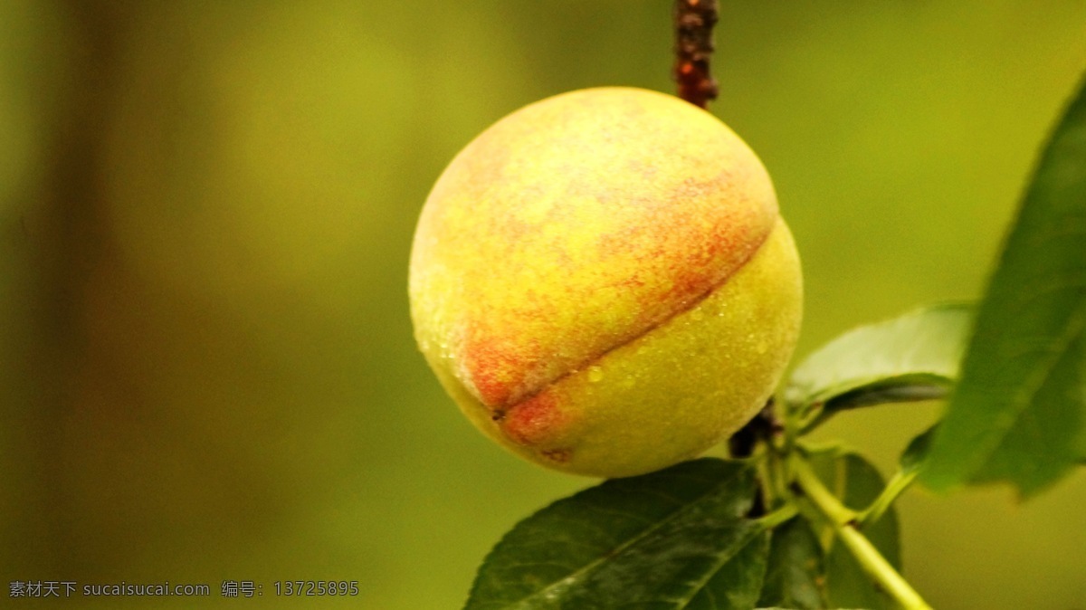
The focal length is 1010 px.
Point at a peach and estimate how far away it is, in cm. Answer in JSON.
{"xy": [604, 283], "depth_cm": 14.3}
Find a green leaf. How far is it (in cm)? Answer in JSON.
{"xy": [881, 363], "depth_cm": 20.2}
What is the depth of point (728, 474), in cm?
18.7
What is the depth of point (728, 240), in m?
0.153
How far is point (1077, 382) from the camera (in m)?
0.109
